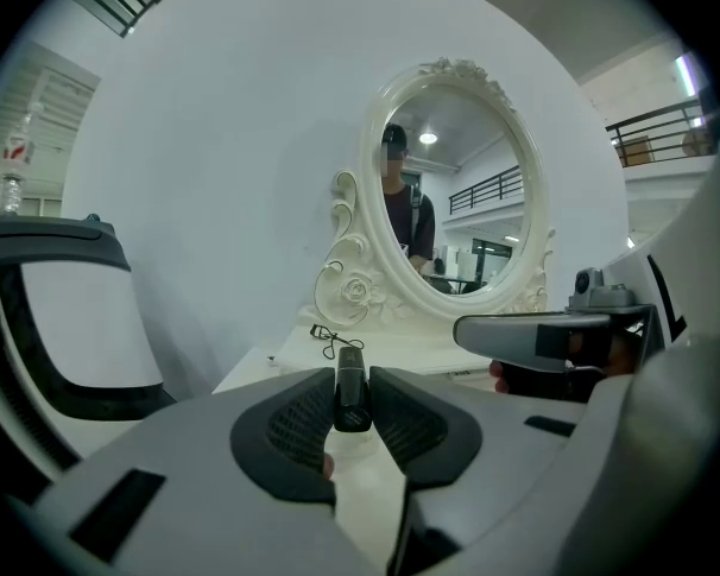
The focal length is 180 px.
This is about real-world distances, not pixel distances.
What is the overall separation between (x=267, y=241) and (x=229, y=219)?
114 millimetres

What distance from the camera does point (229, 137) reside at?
295mm

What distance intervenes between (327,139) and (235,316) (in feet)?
1.552

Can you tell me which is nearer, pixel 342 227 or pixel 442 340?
pixel 342 227

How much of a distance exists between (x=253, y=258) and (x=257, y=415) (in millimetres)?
396

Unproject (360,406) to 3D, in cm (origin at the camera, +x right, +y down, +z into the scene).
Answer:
(0.1, 6.8, 9.3)

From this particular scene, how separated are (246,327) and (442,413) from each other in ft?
1.549

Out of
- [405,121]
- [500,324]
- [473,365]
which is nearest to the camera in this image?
[500,324]

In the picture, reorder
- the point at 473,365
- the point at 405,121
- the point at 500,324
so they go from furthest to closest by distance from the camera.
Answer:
the point at 405,121, the point at 473,365, the point at 500,324

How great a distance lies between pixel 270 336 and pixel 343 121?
53.7 cm

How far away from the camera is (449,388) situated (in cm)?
7.2

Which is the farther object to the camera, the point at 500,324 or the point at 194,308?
the point at 194,308

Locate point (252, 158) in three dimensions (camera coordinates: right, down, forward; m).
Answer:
(-0.244, -0.297, 0.316)

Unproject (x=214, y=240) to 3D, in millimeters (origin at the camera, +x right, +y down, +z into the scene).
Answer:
(-349, -113, 351)

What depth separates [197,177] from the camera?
1.015ft

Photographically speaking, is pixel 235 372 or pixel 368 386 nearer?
pixel 368 386

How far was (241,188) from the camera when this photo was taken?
0.331 metres

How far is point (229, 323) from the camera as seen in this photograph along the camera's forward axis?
39.8 cm

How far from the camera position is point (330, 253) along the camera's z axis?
1.136ft

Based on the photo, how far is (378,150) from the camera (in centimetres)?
30.6

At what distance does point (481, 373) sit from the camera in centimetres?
38.3

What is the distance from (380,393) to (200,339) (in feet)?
1.852

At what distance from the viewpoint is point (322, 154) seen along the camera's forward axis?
12.94 inches
